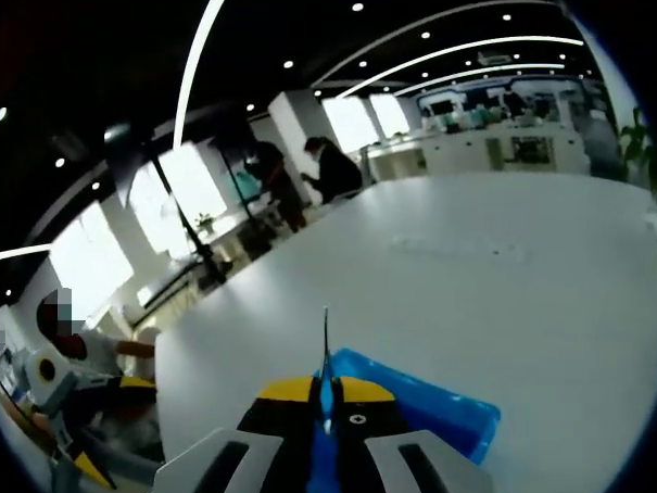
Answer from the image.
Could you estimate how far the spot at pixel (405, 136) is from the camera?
About 496.6 cm from the camera.
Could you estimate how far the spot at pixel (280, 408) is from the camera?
About 6.8 cm from the camera.
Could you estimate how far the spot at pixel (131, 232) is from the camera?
About 305.4 cm from the camera.
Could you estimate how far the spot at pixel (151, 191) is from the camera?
About 323.0 cm from the camera.
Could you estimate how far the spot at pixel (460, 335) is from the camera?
About 22.5 cm from the camera.
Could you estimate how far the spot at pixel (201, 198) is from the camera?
About 381.8 cm from the camera.
